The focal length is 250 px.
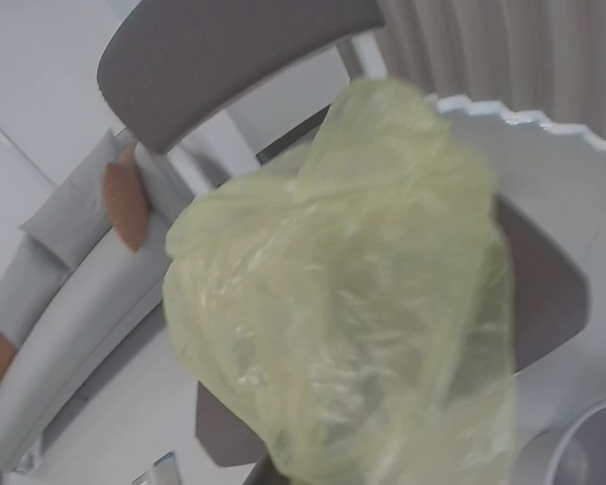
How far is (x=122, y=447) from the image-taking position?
2.277 ft

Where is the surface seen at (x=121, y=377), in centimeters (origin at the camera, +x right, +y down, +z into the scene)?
(-92.1, 64.0, 98.3)

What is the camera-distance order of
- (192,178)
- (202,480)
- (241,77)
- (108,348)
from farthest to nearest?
(108,348), (202,480), (192,178), (241,77)

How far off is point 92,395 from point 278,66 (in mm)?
1703

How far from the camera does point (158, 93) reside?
311mm

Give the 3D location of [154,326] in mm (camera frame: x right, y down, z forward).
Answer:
(-769, 405, 1137)

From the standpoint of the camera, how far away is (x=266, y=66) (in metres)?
0.32

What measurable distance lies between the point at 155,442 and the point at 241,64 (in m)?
1.12

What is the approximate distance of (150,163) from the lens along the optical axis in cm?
81.2

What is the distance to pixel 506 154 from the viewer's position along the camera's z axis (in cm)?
88.3

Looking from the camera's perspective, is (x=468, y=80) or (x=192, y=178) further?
(x=468, y=80)

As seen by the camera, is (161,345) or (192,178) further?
(161,345)

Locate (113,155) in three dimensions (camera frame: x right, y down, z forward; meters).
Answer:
(-0.959, -0.482, 1.111)

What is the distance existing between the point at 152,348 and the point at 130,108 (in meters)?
1.10

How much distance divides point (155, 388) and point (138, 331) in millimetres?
441

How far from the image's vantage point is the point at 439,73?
4.068ft

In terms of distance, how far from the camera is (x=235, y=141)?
0.98 m

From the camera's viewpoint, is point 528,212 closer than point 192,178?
No

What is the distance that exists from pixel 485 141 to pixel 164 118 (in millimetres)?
1245

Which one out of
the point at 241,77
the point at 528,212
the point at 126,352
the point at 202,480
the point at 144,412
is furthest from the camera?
the point at 126,352

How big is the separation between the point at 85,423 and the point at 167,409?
751mm

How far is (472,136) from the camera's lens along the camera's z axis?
1.05 metres

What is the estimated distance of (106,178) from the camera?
2.283 ft
